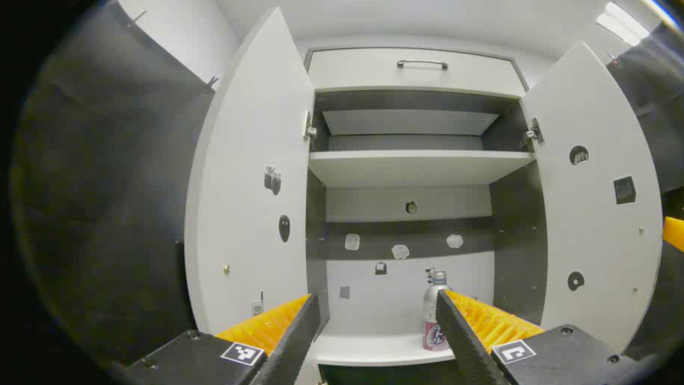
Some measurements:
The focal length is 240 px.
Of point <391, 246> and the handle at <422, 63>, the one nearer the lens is the handle at <422, 63>.
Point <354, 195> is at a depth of 26.3 inches.
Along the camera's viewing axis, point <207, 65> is 42.5 inches out.
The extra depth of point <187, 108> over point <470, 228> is 10.0 inches.
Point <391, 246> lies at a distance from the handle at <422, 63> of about 21.5 inches.
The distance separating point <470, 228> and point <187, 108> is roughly 48.9 inches.
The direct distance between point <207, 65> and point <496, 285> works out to 71.8 inches.
